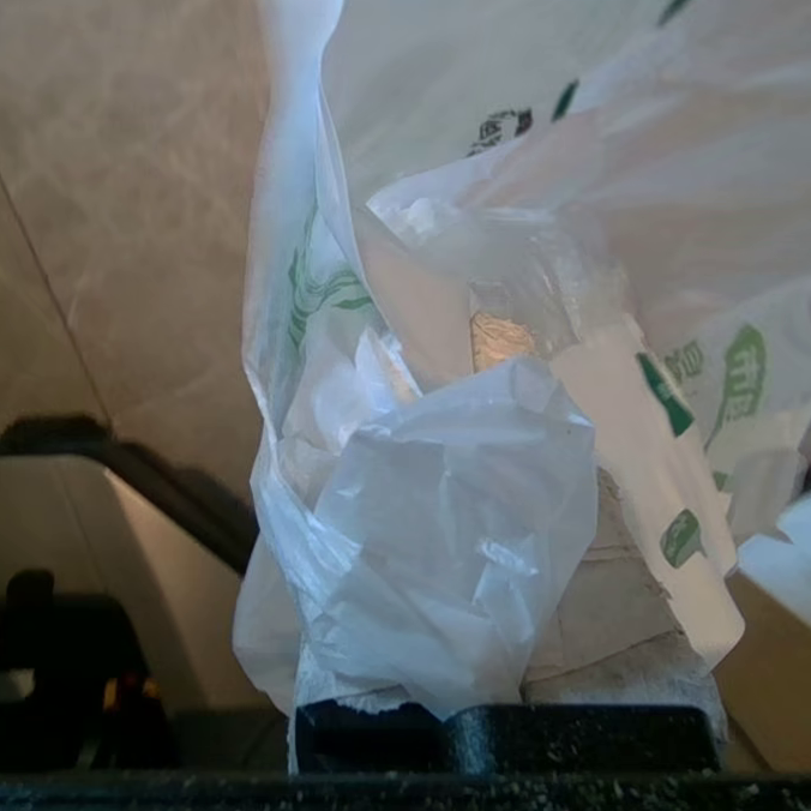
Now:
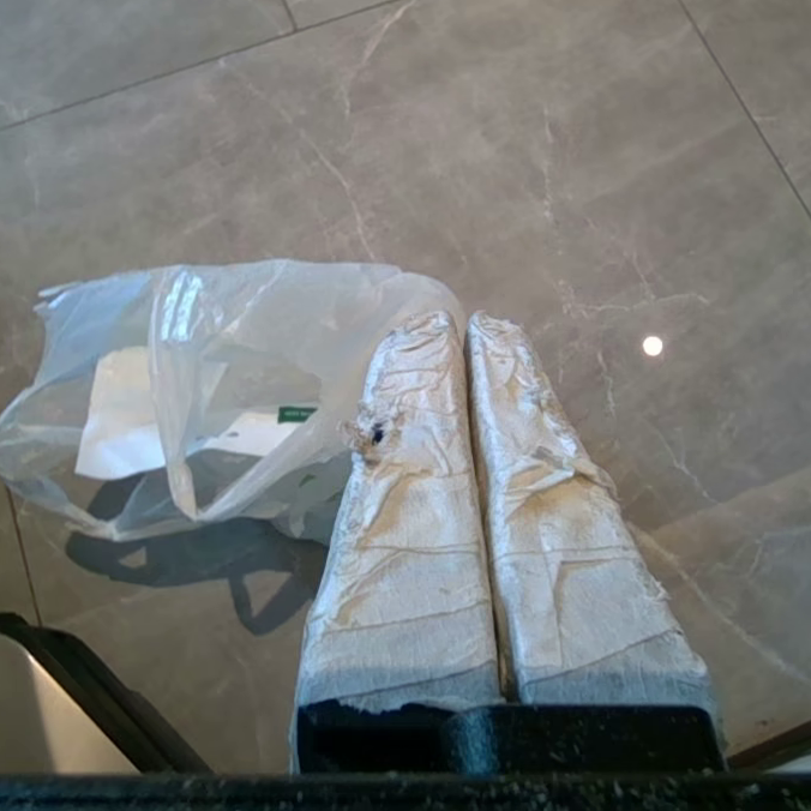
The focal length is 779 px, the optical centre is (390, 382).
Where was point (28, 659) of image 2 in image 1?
[111, 479]
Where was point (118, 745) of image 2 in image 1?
[196, 540]
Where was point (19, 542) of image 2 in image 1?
[74, 346]
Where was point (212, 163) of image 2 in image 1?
out of view
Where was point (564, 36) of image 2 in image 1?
out of view
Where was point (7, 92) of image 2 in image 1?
out of view
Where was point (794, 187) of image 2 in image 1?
out of view
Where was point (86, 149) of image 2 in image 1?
out of view
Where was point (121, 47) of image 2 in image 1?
out of view
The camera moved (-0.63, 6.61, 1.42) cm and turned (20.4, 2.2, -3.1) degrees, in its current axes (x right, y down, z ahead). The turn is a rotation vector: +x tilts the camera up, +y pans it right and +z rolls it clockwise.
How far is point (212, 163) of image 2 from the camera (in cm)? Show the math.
Same point in image 1: out of view, so can't triangulate
Estimated depth ≈ 81.0 cm
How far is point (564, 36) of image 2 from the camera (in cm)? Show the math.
Same point in image 1: out of view, so can't triangulate
Estimated depth ≈ 85.1 cm
